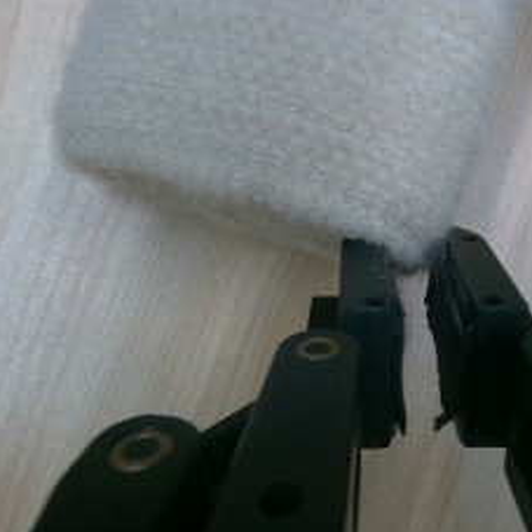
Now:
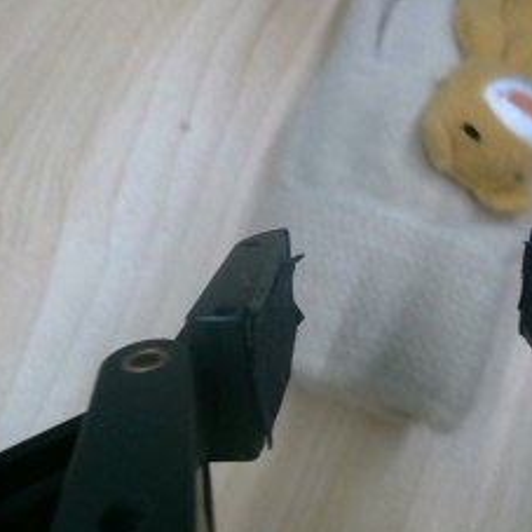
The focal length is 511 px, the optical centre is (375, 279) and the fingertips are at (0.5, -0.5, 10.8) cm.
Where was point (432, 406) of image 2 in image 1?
[386, 230]
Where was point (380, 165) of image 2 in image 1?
out of view
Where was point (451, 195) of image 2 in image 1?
out of view
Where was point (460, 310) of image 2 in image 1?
[432, 79]
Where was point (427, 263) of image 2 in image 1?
[379, 0]
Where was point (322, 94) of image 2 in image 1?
out of view
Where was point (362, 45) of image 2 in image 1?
out of view
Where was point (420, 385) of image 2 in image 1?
[367, 197]
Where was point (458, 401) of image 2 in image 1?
[426, 224]
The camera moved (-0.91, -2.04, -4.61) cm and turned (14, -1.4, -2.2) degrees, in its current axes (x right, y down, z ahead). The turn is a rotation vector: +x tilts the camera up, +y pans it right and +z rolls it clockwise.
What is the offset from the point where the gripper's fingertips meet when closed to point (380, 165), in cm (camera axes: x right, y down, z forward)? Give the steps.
In image 1: out of view, so can't triangulate
Depth by eye ~ 16.2 cm
Right of the camera = (x - centre x) * depth / focal length = (380 - 375) * 16.2 / 511 = 0.2 cm
Down from the camera = (y - centre y) * depth / focal length = (165 - 279) * 16.2 / 511 = -3.6 cm
Offset = (right, down, depth) - fingertips = (0.2, -3.6, 16.2) - (0.5, -0.5, 10.8) = (-0.3, -3.1, 5.4) cm
Between the fingers? no
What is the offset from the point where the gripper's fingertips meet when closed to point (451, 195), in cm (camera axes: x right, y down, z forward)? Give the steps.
In image 1: out of view, so can't triangulate
Depth by eye ~ 16.3 cm
Right of the camera = (x - centre x) * depth / focal length = (451 - 375) * 16.3 / 511 = 2.4 cm
Down from the camera = (y - centre y) * depth / focal length = (195 - 279) * 16.3 / 511 = -2.7 cm
Offset = (right, down, depth) - fingertips = (2.4, -2.7, 16.3) - (0.5, -0.5, 10.8) = (1.9, -2.2, 5.5) cm
Between the fingers? no
